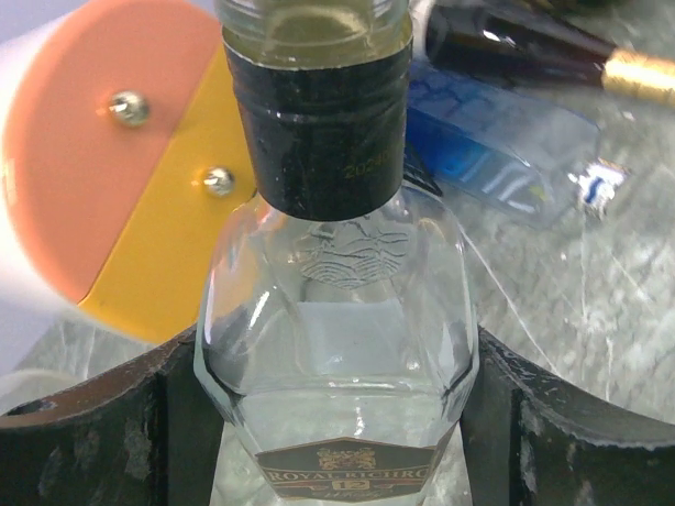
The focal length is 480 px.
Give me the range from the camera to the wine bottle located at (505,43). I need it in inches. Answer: Close to 14.7 in.
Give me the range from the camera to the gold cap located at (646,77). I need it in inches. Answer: Close to 12.6 in.
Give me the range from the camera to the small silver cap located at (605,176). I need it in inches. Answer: Close to 10.7 in.
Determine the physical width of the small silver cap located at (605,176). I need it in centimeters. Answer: 2.5 cm
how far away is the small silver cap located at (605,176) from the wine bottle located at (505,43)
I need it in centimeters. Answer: That's roughly 16.4 cm.
